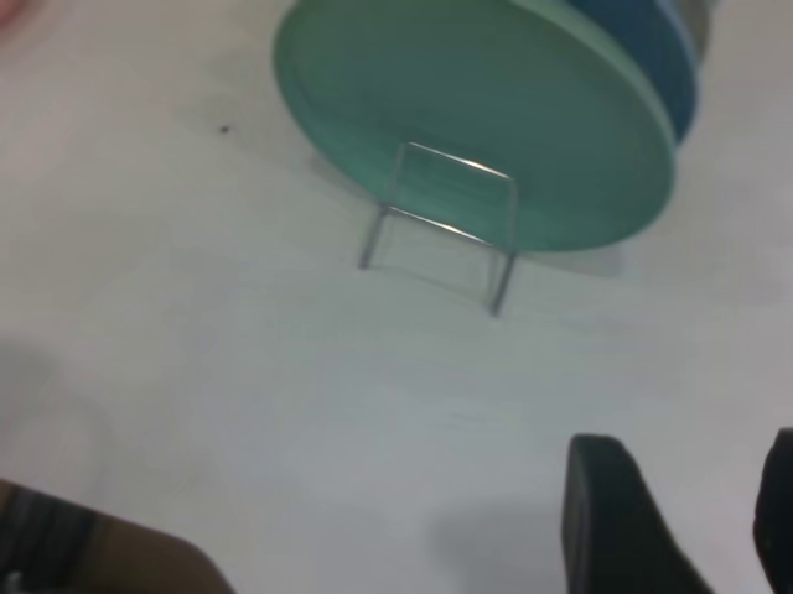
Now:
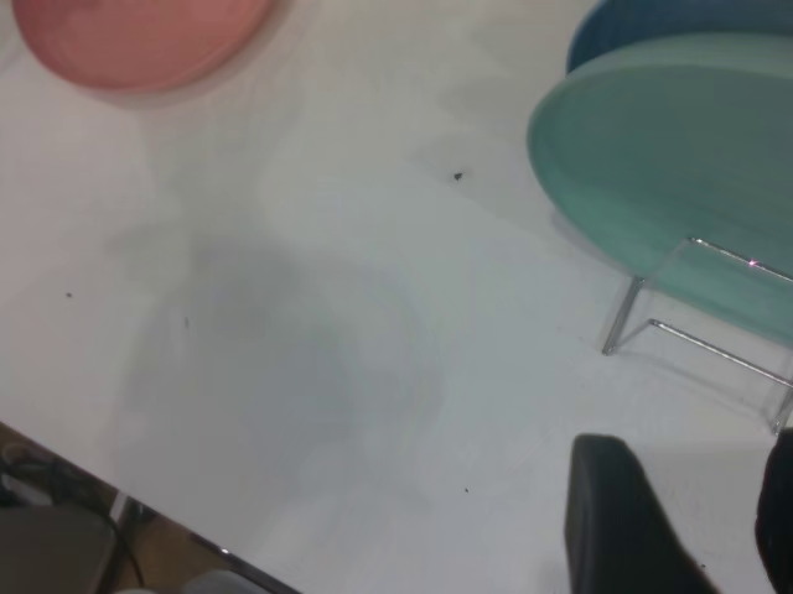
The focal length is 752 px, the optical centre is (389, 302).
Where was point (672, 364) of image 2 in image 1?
[414, 271]
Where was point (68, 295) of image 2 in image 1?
out of view
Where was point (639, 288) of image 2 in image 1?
[385, 214]
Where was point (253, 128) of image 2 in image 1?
[20, 93]
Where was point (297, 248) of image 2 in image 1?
[73, 200]
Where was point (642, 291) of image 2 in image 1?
[387, 217]
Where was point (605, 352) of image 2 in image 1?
[361, 266]
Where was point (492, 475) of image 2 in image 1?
[273, 381]
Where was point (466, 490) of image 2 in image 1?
[251, 397]
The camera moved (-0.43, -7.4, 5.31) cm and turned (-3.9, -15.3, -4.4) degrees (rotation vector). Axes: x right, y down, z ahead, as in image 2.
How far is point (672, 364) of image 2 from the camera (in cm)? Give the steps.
Same point in image 1: (414, 271)
Lens distortion: small
Without the rotation = (414, 271) rotated by (3.9, 15.3, 4.4) degrees = (627, 227)
Disparity in y = 227 − 364 = -137 px
Pixels from centre = 227 − 302 = -75 px
Depth = (focal length × move down − pixels from centre × move ahead) / disparity = (752 × (-7.4) − (-75) × 5.31) / (-137) = (-5564.8 − (-398.25)) / (-137) = -5166.55 / (-137) = 37.7 cm
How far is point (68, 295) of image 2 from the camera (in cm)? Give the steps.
Same point in image 1: out of view, so can't triangulate
Depth by eye ≈ 47.4 cm
